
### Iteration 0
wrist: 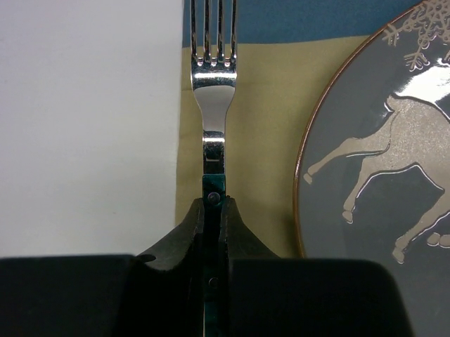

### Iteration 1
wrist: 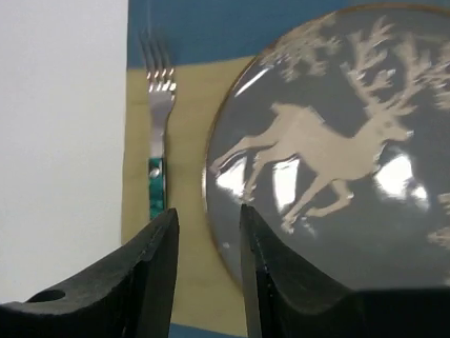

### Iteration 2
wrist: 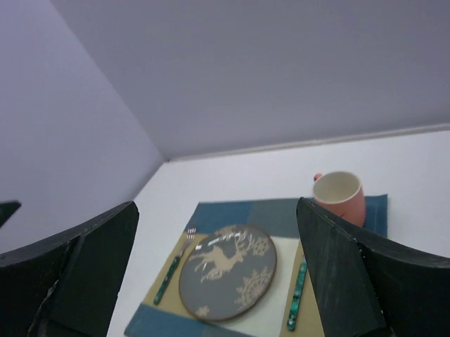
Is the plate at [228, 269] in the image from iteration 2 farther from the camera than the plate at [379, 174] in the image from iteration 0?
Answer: Yes
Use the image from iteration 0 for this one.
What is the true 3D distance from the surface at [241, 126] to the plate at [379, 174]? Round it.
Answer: Approx. 0.09 meters
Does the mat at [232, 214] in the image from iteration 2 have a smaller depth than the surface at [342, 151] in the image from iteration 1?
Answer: No
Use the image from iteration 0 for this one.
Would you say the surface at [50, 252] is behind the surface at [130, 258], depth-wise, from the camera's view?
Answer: Yes
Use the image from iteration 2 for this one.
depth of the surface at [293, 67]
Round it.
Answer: Approx. 0.68 meters
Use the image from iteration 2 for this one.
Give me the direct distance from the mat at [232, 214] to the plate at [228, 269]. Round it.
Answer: Approx. 0.17 meters
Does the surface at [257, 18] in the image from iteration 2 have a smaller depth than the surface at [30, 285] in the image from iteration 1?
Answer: No
